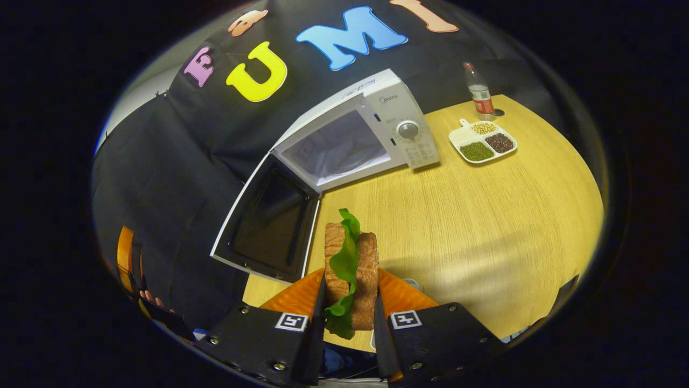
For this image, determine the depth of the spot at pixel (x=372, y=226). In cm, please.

38.7

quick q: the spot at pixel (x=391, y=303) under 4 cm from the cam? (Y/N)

N

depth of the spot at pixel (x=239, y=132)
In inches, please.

28.7

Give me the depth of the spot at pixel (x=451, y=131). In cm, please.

41.7

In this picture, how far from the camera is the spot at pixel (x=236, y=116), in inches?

25.5

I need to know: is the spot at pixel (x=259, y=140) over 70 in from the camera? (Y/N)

N

